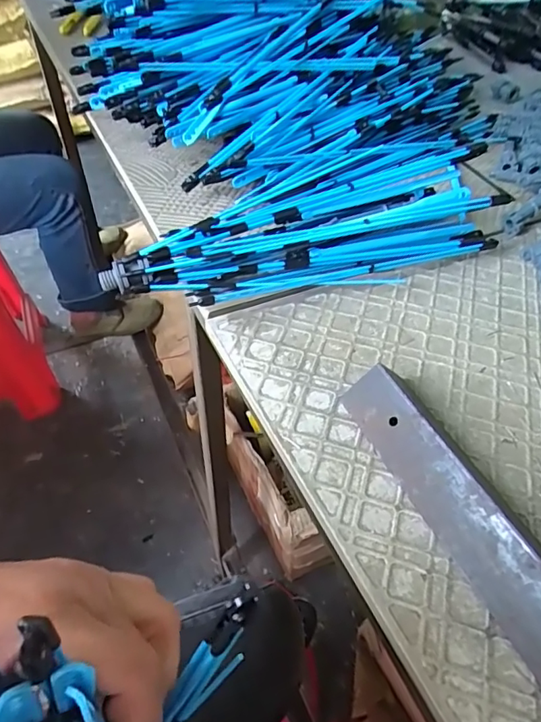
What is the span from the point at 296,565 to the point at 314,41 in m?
0.813

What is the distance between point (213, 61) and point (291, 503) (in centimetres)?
72.5

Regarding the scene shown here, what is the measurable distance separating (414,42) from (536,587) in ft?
1.876

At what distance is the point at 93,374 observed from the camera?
1.362 metres

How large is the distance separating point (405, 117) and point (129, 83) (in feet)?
0.926

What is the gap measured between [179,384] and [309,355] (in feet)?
2.820

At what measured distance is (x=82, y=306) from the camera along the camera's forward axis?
1219 millimetres

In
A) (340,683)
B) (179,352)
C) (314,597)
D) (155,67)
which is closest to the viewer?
(155,67)

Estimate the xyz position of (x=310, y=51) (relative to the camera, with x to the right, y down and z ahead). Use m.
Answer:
(0.039, -0.298, 0.497)

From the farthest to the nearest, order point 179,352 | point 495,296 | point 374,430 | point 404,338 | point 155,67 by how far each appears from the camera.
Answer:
point 179,352, point 155,67, point 495,296, point 404,338, point 374,430

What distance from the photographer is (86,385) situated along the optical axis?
52.28 inches

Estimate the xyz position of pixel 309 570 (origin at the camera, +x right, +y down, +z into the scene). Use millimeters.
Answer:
(76, 401, 987)

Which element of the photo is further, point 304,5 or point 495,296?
point 304,5

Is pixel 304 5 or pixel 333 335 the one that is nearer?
pixel 333 335

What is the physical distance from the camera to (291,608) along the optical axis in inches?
18.30

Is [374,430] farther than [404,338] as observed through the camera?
No

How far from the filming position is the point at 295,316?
39.4 cm

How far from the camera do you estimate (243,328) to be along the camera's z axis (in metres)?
0.383

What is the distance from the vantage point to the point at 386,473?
0.303 metres

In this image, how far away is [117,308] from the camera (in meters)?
1.249

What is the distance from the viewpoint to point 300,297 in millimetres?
409

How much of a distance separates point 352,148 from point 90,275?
782 mm

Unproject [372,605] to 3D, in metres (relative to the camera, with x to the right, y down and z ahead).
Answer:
(0.049, 0.119, 0.250)
